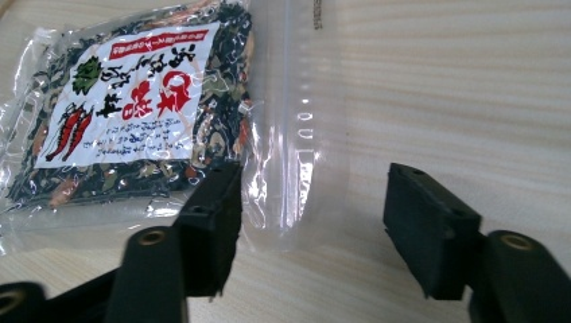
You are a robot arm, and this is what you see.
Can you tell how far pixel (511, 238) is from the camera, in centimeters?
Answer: 6.6 cm
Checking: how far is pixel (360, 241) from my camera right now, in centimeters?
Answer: 13.2 cm
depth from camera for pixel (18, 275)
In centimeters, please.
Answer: 18.0 cm
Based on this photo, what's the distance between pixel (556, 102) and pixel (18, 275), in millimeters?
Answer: 304 mm
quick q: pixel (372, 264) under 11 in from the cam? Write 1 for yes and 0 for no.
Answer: 1
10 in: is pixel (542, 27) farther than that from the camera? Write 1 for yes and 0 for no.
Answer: 0
